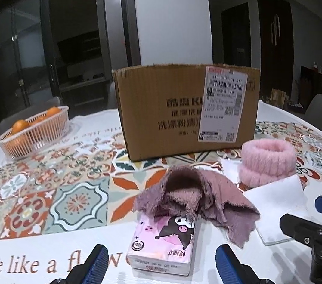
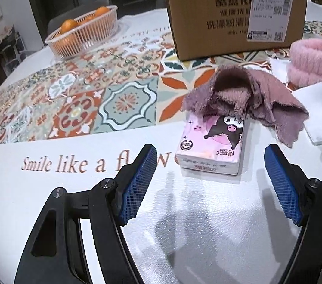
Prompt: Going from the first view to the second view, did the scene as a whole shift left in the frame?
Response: no

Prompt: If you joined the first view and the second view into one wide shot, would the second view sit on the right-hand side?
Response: no

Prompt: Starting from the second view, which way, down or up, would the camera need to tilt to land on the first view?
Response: up

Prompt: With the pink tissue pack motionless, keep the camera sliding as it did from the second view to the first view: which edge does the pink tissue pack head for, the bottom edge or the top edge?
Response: the bottom edge

